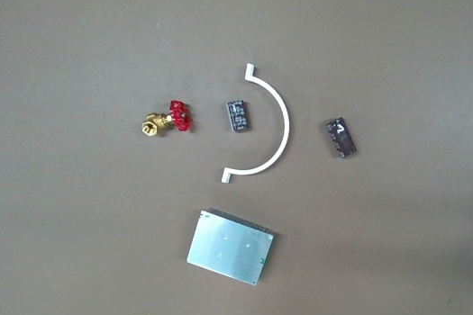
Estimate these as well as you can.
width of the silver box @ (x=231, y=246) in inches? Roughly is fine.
5

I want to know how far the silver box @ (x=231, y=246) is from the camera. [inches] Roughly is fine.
24

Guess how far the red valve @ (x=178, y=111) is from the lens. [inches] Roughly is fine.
22

